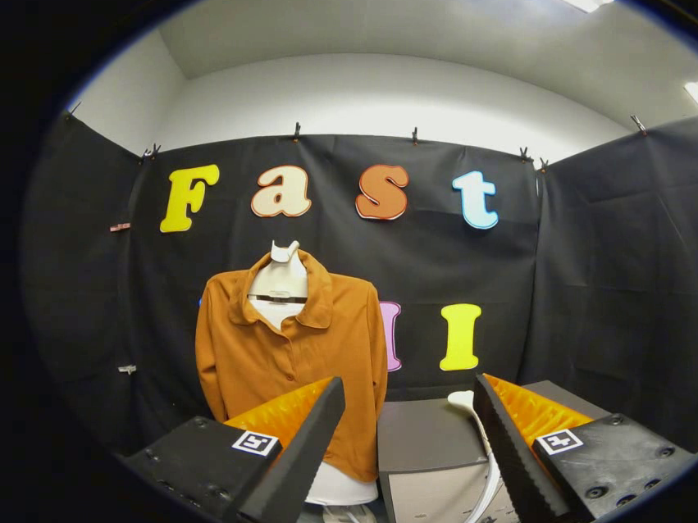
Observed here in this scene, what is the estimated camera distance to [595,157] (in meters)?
0.660

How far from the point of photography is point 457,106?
1062 mm

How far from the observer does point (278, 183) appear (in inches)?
38.41

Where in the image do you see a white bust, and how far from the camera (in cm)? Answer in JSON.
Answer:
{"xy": [280, 284], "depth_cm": 55.8}

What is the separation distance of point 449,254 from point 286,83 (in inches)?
50.93

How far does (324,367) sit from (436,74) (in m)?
1.655

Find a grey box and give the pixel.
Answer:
(430, 470)

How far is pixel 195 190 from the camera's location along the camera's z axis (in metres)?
0.962

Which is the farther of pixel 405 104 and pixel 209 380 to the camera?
pixel 405 104

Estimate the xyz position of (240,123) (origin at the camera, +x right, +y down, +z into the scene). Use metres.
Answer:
(-0.560, -0.731, 1.042)

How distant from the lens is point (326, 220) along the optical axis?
0.952 metres

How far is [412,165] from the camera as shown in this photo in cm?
98.0

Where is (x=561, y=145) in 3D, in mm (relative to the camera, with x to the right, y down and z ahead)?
(1140, -792, 1027)

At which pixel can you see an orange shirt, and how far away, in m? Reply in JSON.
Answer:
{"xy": [291, 347], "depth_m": 0.519}

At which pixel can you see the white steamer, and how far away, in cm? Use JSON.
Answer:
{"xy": [461, 400], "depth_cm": 53.8}

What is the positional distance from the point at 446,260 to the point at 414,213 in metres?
0.234

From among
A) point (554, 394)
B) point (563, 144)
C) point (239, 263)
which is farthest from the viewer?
point (563, 144)

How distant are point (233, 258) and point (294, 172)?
42.9 cm

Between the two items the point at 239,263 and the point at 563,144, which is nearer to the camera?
the point at 239,263

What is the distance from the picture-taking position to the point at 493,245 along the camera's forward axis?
36.96 inches

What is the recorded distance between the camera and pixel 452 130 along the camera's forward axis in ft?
3.393
